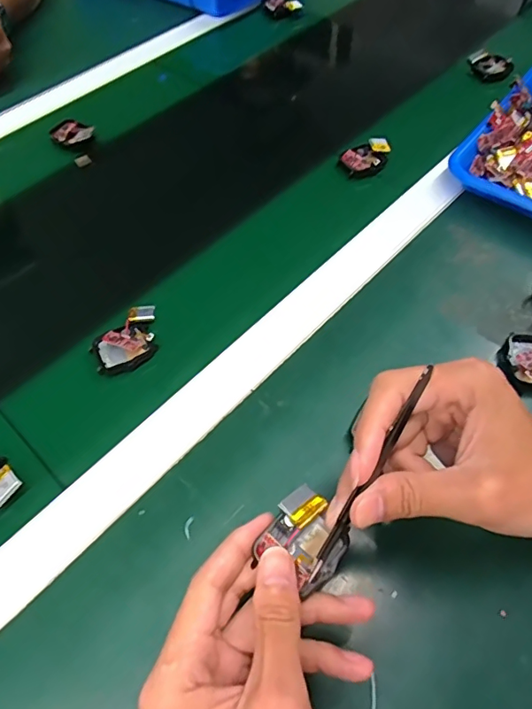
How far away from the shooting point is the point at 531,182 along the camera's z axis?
1.471ft

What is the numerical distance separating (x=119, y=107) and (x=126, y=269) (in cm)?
82.6

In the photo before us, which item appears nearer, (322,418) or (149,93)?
(322,418)

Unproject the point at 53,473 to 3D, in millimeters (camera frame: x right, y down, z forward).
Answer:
(-149, 83, 350)

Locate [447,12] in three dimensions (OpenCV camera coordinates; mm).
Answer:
(329, -620, 880)

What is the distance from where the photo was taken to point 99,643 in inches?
11.30

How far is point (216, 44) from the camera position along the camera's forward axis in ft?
2.378

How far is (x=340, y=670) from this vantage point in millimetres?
232

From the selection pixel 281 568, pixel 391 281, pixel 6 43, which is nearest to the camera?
pixel 281 568

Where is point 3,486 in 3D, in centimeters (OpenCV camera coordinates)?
(-17.1, 8.6, 32.6)

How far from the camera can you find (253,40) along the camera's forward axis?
72.8 centimetres

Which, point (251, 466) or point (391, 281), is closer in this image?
point (251, 466)

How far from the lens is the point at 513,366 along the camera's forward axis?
0.366 metres

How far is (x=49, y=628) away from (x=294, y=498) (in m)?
0.168

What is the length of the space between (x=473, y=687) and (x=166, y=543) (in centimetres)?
19.1

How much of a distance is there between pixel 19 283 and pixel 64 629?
39.22 inches

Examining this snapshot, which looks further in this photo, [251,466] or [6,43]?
[6,43]

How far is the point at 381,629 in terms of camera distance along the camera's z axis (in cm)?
29.4

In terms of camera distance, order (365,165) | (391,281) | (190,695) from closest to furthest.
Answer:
(190,695)
(391,281)
(365,165)

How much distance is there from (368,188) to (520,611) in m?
0.378

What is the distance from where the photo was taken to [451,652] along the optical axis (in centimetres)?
28.9

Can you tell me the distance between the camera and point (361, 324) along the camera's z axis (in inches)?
15.86

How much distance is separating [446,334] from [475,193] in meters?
0.163
